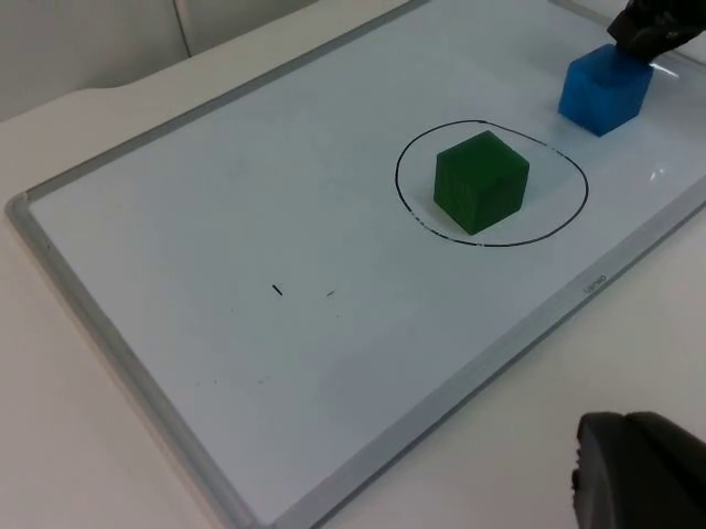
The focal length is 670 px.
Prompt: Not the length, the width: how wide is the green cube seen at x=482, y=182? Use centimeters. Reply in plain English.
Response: The green cube seen at x=482, y=182: about 7.5 cm.

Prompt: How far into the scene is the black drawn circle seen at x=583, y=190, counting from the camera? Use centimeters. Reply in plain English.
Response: It's roughly 55.1 cm from the lens.

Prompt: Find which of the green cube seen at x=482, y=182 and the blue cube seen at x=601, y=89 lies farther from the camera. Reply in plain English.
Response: The blue cube is the more distant one.

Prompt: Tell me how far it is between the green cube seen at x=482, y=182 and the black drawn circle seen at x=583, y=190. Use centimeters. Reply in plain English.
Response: I get 11.0 cm.

